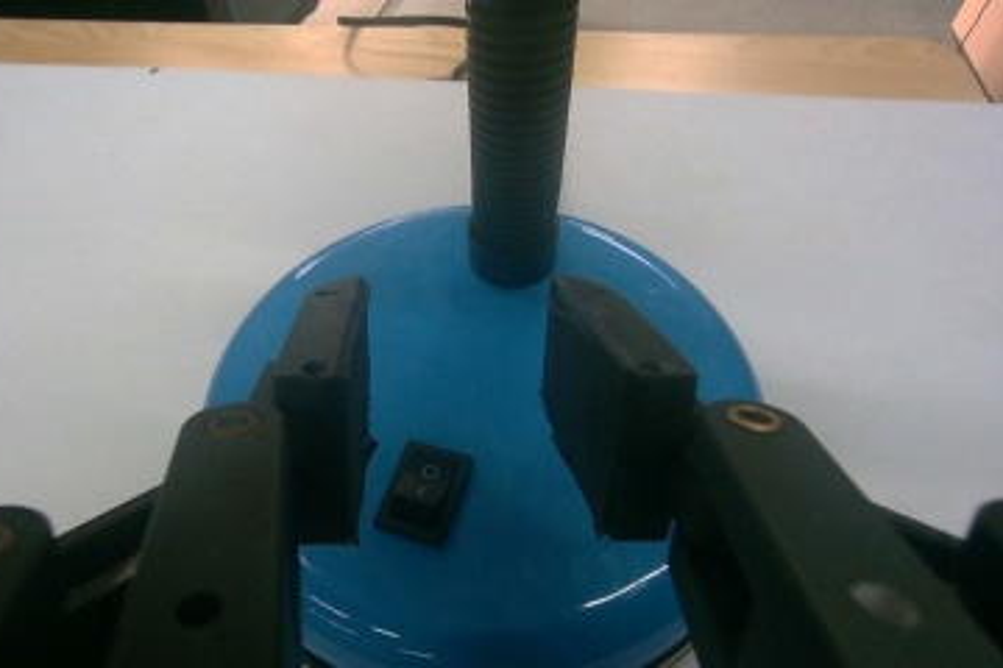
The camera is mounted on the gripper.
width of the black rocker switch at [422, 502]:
1.4 cm
